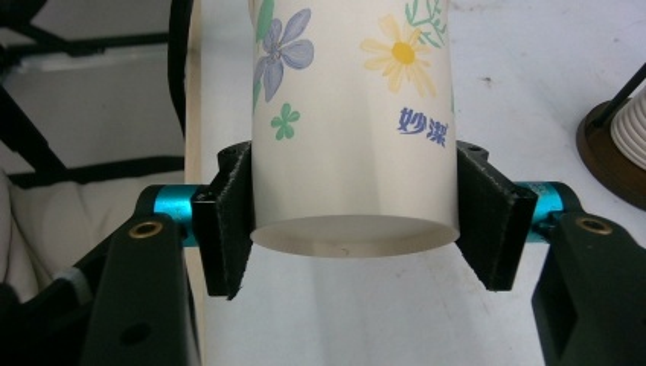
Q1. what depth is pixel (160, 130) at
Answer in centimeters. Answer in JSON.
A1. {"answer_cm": 108.1}

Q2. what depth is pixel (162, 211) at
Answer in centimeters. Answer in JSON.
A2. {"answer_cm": 8.2}

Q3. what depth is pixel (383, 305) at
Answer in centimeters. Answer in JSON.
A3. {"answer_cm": 19.9}

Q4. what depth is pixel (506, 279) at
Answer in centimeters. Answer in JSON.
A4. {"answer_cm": 8.3}

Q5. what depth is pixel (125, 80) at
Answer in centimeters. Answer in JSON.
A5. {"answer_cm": 121.1}

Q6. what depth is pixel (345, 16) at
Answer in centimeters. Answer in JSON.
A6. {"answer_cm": 8.3}

